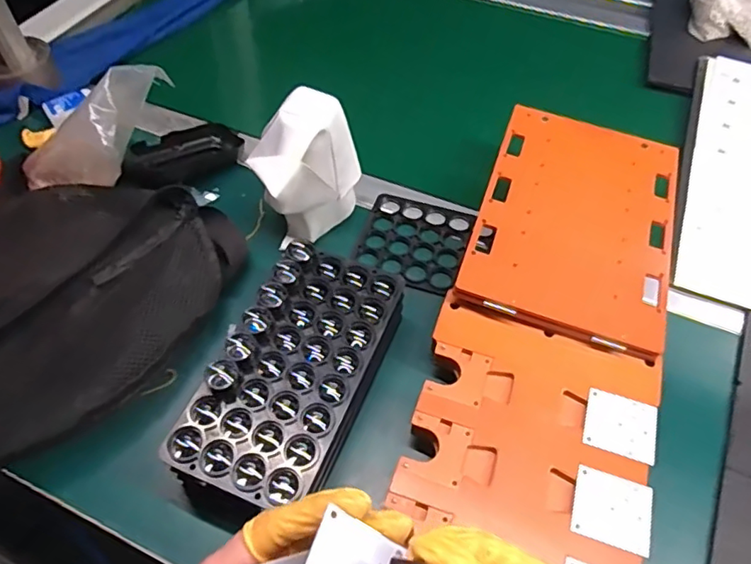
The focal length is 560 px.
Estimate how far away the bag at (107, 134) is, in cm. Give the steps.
Edge pixels: (151, 64), (33, 190)
Physical span ≈ 15.8 cm
Span in the image = √((151 − 33)² + (190 − 64)²) = 173 px
Distance from the camera = focal length × physical span / span in the image = 560 × 15.8 / 173 = 51.1 cm
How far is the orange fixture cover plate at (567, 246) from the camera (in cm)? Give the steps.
Edge pixels: (479, 210), (671, 263)
Physical span ≈ 17.4 cm
Span in the image = √((671 − 479)² + (263 − 210)²) = 199 px
Distance from the camera = focal length × physical span / span in the image = 560 × 17.4 / 199 = 49.0 cm
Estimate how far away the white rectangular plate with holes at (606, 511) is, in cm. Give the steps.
Edge pixels: (573, 498), (651, 523)
Physical span ≈ 5.3 cm
Span in the image = √((651 − 573)² + (523 − 498)²) = 82 px
Distance from the camera = focal length × physical span / span in the image = 560 × 5.3 / 82 = 36.2 cm
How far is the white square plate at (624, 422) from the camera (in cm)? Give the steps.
Edge pixels: (585, 415), (656, 437)
Physical span ≈ 5.3 cm
Span in the image = √((656 − 585)² + (437 − 415)²) = 74 px
Distance from the camera = focal length × physical span / span in the image = 560 × 5.3 / 74 = 40.1 cm
